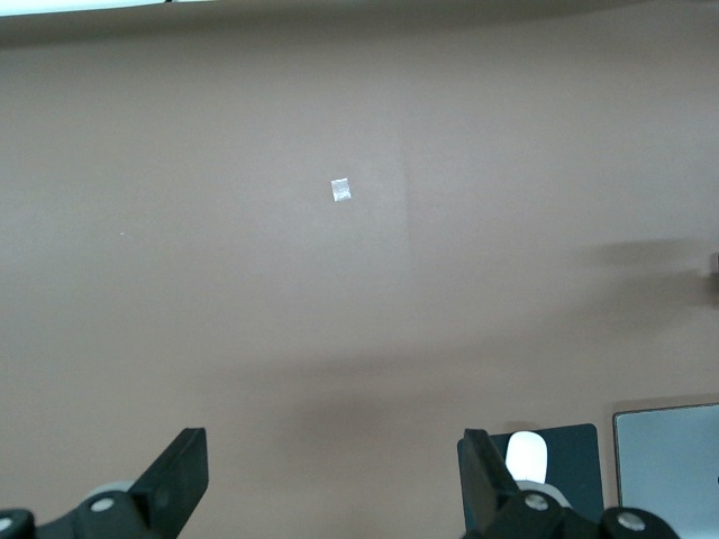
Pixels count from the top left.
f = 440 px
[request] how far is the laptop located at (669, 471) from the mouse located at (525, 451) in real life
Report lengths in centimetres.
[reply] around 21.8 cm
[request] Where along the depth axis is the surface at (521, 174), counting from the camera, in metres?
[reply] around 0.620 m
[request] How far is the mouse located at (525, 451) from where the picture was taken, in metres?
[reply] around 0.631 m
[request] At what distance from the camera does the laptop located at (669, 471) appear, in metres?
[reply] around 0.638 m
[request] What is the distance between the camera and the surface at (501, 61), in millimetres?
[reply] around 610 mm
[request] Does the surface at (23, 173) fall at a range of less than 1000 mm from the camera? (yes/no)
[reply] yes
